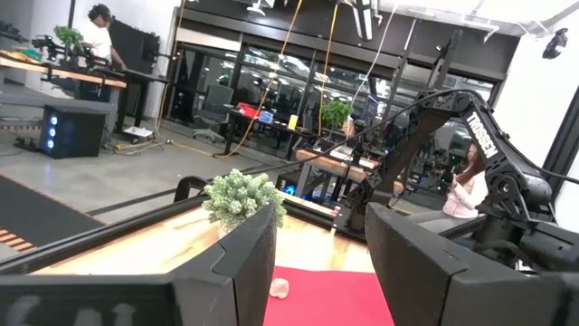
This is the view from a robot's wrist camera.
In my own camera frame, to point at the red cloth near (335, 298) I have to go down.
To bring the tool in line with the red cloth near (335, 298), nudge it right.
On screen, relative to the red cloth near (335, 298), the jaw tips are higher.
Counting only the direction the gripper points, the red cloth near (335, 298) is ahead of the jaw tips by 0.280 m.
